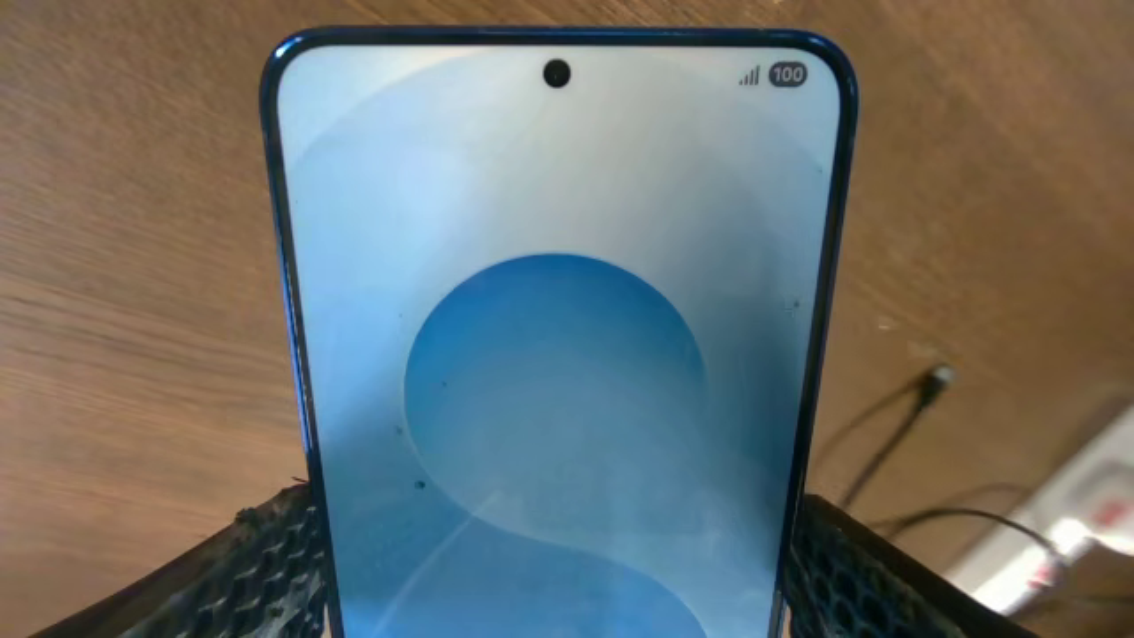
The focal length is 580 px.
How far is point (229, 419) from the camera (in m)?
0.246
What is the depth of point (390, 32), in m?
0.074
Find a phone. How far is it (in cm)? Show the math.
Position in the image: (560, 192)
Opposite edges: (291, 333), (824, 333)
Size in the image = 824 - 291 = 533 px
Physical size ≈ 7.8 cm
Depth = focal length * physical size / size in the image = 580 * 7.8 / 533 = 8.5 cm
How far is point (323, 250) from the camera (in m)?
0.081
